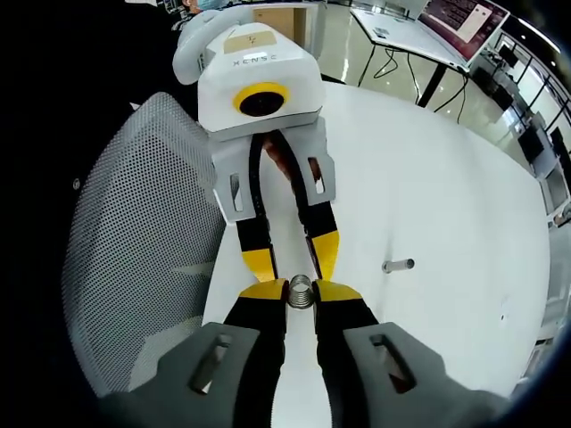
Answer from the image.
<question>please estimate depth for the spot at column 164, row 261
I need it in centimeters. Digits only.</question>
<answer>18.4</answer>
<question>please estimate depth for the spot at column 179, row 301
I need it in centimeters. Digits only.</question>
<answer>20.0</answer>
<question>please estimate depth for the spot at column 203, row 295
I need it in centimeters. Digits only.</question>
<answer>23.9</answer>
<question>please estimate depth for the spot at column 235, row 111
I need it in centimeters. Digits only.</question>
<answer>8.7</answer>
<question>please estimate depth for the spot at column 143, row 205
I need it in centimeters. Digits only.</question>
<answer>15.6</answer>
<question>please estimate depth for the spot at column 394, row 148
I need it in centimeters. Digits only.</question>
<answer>30.3</answer>
